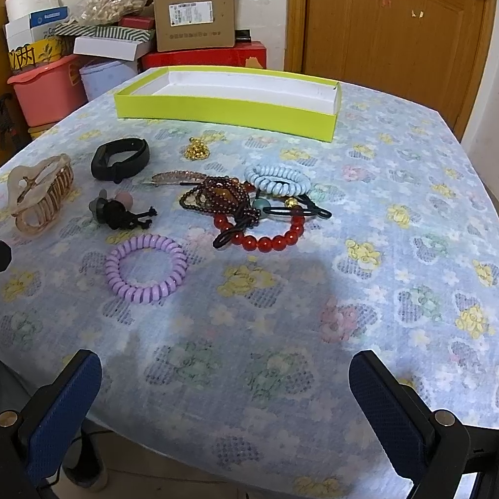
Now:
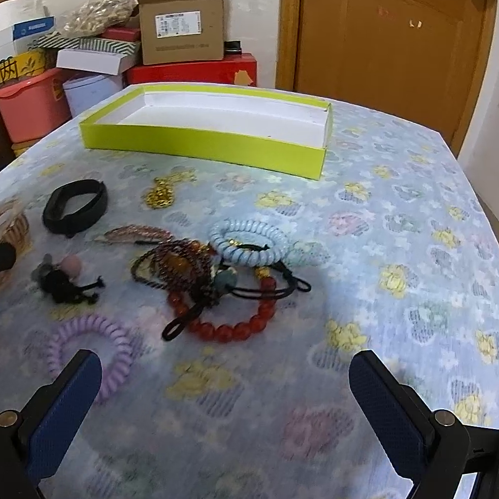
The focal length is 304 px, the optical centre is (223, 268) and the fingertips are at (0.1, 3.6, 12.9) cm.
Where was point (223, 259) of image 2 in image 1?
[259, 192]
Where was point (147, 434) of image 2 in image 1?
[203, 324]
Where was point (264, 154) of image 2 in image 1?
[284, 120]
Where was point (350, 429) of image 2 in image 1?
[375, 319]
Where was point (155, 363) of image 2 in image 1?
[206, 269]
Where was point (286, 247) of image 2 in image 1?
[309, 185]
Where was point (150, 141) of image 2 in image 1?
[181, 110]
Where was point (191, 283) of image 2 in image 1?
[235, 206]
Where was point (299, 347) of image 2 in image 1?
[326, 257]
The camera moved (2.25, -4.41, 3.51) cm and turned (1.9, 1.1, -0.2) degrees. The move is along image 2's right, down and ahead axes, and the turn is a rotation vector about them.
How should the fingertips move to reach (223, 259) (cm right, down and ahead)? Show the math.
Match in image 1: (259, 192)
Lens distortion: small
Corrected for the turn = (259, 192) rotated by (-1.9, -1.1, 0.2) degrees = (253, 203)
Parallax in y = 203 - 259 = -56 px
Pixels from centre = 203 - 268 = -65 px
Depth = (focal length * move down - pixels from centre * move ahead) / parallax = (304 * (-4.41) - (-65) * 3.51) / (-56) = (-1340.64 - (-228.15)) / (-56) = -1112.49 / (-56) = 19.9 cm
Right of the camera = (x - centre x) * depth / focal length = (223 - 223) * 19.9 / 304 = 0.0 cm
Down from the camera = (y - centre y) * depth / focal length = (259 - 268) * 19.9 / 304 = -0.6 cm
Offset = (right, down, depth) - fingertips = (0.0, -0.6, 19.9) - (0.1, 3.6, 12.9) = (-0.1, -4.2, 7.0) cm
Between the fingers? no
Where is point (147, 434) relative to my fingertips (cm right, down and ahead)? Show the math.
Match in image 1: (203, 324)
Lens distortion: too large to triangulate
Depth by eye ≈ 12.7 cm
Right of the camera ≈ -3.7 cm
Down from the camera ≈ 8.0 cm
Offset = (right, down, depth) - fingertips = (-3.7, 8.0, 12.7) - (0.1, 3.6, 12.9) = (-3.8, 4.4, -0.2) cm
Between the fingers? no
